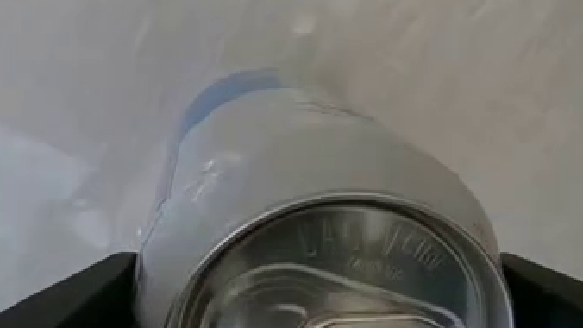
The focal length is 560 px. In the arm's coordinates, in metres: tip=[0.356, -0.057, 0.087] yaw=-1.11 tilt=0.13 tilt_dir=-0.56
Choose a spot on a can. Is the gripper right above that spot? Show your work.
Can: at (325, 325)
Spot straight below the gripper: (321, 280)
Offset right in the picture ≈ -0.004 m
Offset up in the picture ≈ 0.003 m
Picture right, in the arm's axes = (cos(yaw), sin(yaw)) = (cos(-1.11), sin(-1.11)) = (0.445, -0.896)
Picture up, in the arm's axes = (-sin(yaw), cos(yaw)) = (0.896, 0.445)
Move = offset right · picture right + offset up · picture up = -0.004 · (0.445, -0.896) + 0.003 · (0.896, 0.445) = (0.001, 0.005) m
New position = tip + move = (0.356, -0.057) + (0.001, 0.005) = (0.357, -0.052) m
Distance to move = √(0.001² + 0.005²) = 0.005 m
Lined up (within 0.02 m)? 0.005 < 0.02, so yes
